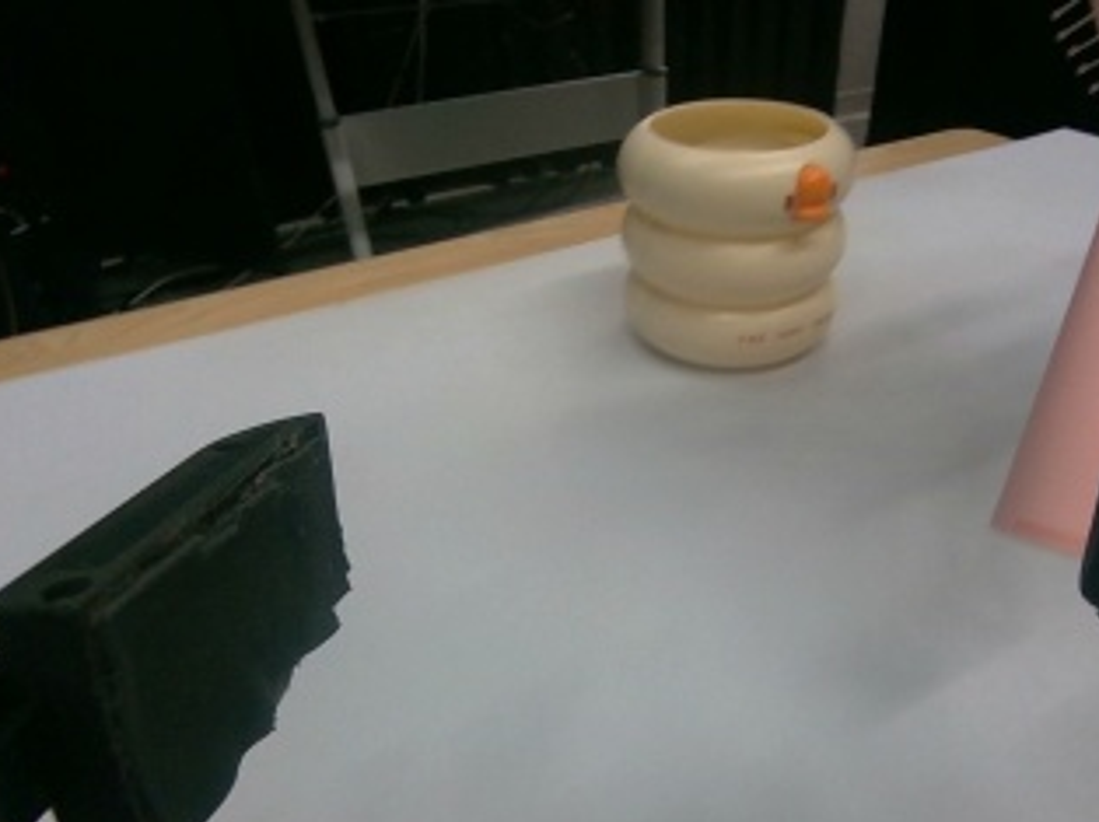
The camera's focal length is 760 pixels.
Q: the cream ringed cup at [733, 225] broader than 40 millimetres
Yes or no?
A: Yes
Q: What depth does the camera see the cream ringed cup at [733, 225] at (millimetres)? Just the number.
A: 308
